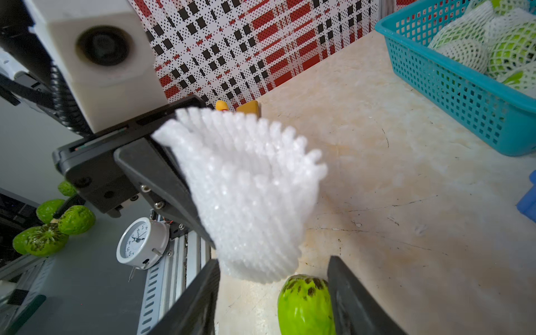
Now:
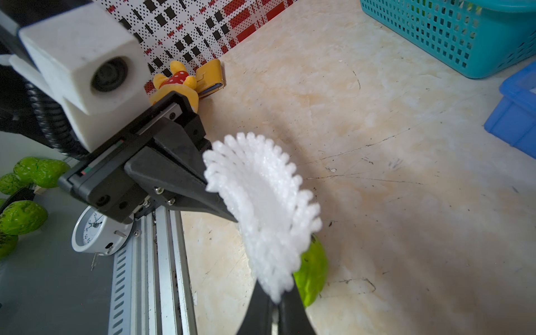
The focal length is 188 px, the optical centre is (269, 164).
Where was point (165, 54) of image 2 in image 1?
[211, 92]
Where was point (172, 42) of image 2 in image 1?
[219, 83]
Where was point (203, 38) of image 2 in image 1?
[245, 81]
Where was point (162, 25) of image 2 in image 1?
[213, 70]
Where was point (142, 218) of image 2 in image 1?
[176, 239]
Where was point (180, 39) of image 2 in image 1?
[226, 81]
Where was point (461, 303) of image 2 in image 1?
out of view
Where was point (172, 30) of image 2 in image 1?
[221, 73]
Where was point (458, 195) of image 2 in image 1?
[488, 274]
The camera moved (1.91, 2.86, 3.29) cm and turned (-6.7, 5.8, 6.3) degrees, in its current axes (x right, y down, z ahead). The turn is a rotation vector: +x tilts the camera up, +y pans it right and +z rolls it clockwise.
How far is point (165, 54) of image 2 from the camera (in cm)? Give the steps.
Same point in image 1: (211, 92)
Lens distortion: small, but non-square pixels can throw off triangulation
Estimated depth ≈ 55.6 cm
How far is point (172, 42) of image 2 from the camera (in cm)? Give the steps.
Same point in image 1: (219, 83)
Lens distortion: small, but non-square pixels can throw off triangulation
Estimated depth ≈ 54.5 cm
